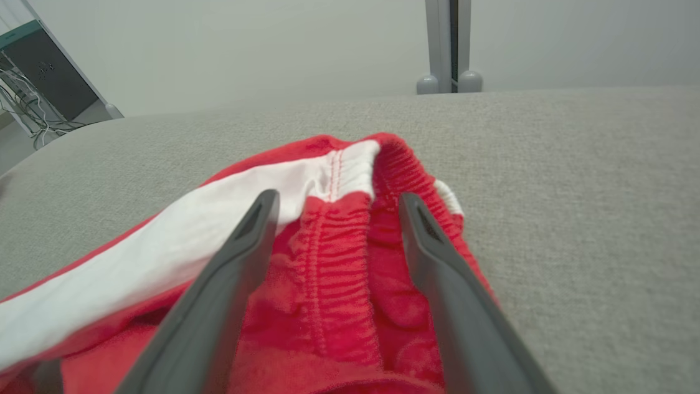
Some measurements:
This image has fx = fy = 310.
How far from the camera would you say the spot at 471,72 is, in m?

0.499 metres.

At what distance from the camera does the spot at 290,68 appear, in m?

0.594 metres.

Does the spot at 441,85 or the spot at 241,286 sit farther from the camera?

The spot at 441,85.

